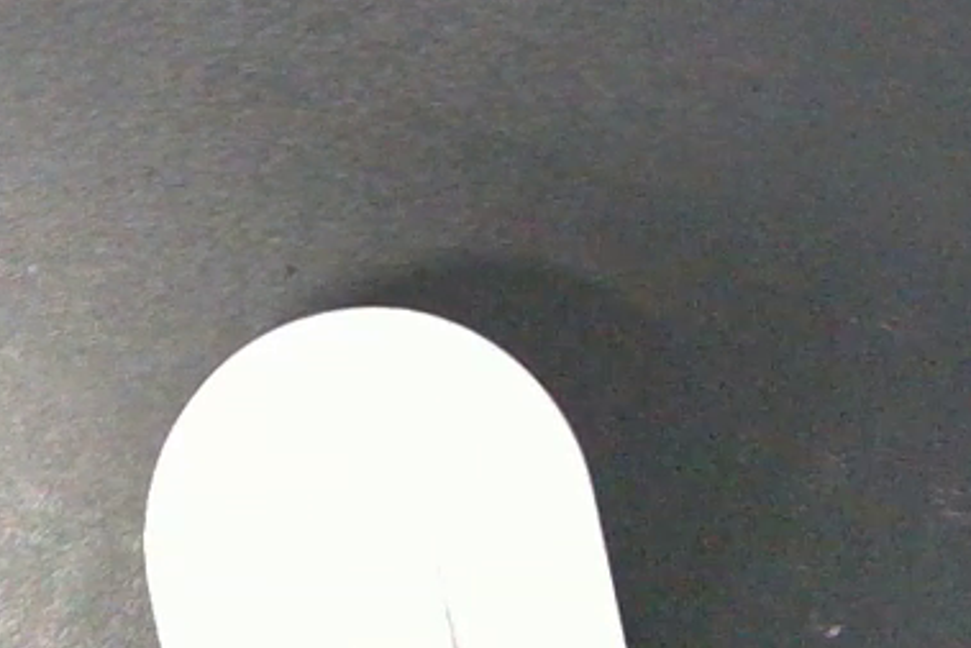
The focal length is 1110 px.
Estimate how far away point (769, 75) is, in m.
0.112
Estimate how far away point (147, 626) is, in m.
0.110
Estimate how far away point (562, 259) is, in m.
0.111
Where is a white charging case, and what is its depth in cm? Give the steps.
Position in the image: (388, 554)
Opposite edges: (144, 544), (605, 544)
Size in the image = 605 - 144 = 461 px
True size ≈ 3.7 cm
Depth = focal length * true size / size in the image = 1110 * 3.7 / 461 = 8.9 cm
